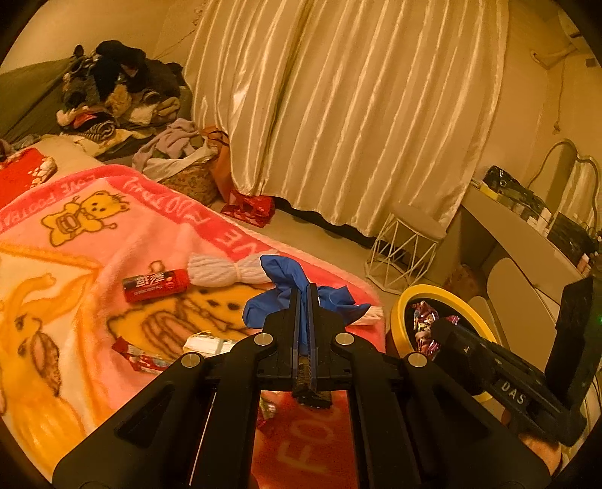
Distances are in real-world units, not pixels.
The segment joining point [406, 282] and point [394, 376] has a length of 142 cm.
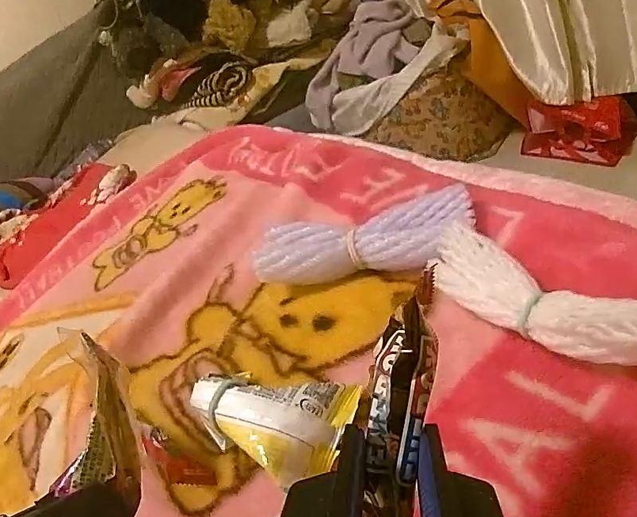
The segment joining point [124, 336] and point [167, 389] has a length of 8 cm.
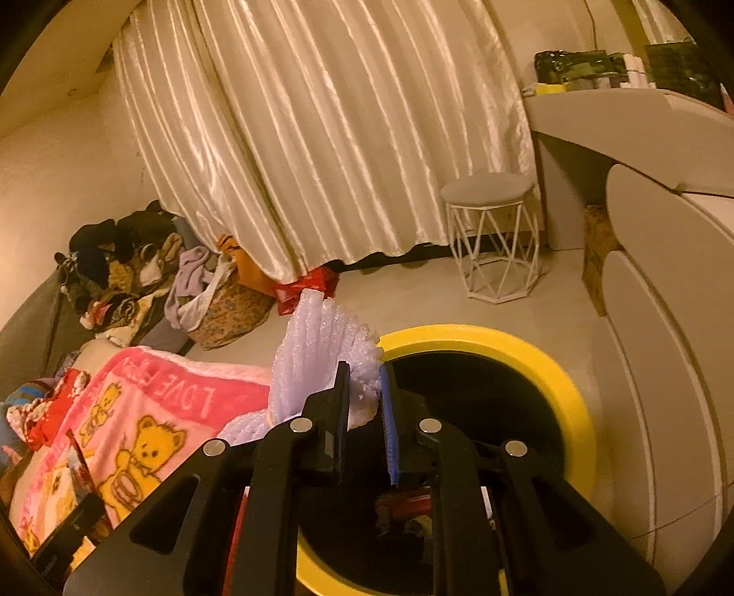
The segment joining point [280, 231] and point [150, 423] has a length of 123 cm.
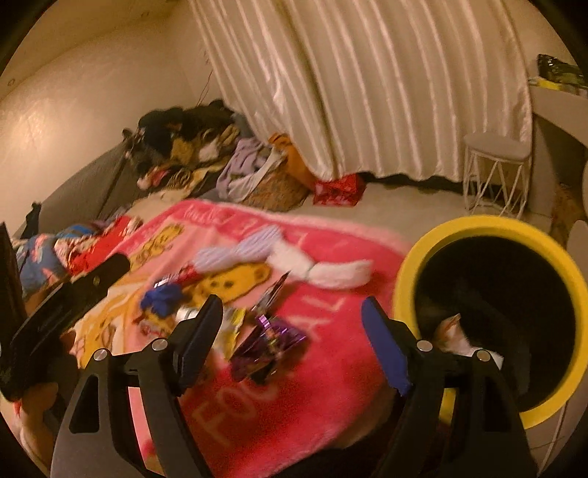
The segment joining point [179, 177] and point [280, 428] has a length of 171 cm.
